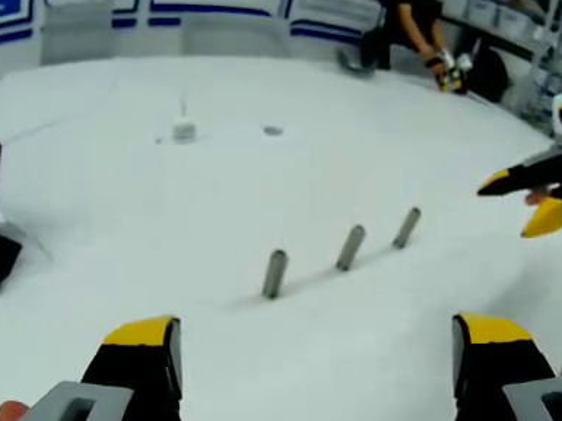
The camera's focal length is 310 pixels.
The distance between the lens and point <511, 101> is 1833 mm.
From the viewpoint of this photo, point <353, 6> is 2152 mm away.
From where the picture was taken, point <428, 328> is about 279 mm away.
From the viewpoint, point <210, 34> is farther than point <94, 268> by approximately 661 mm.
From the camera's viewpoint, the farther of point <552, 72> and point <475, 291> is point <552, 72>.
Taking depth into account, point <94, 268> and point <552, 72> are 3746 mm apart.
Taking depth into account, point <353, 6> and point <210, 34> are 1857 mm apart.
